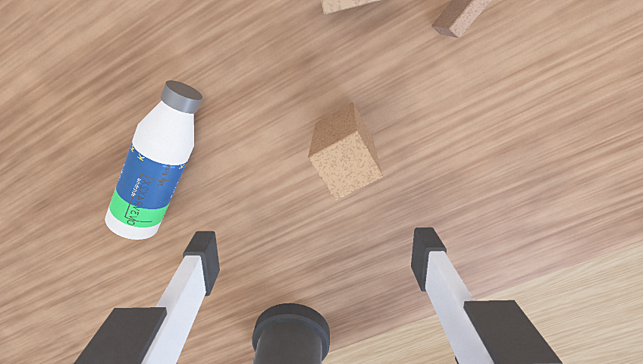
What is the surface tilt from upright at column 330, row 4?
About 90 degrees
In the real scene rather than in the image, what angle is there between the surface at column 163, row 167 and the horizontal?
About 32 degrees
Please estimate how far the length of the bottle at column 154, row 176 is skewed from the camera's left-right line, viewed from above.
About 61 degrees
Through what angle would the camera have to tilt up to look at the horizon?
About 65 degrees
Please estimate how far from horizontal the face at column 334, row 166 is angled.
About 0 degrees
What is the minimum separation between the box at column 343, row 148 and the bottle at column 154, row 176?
About 9.6 cm
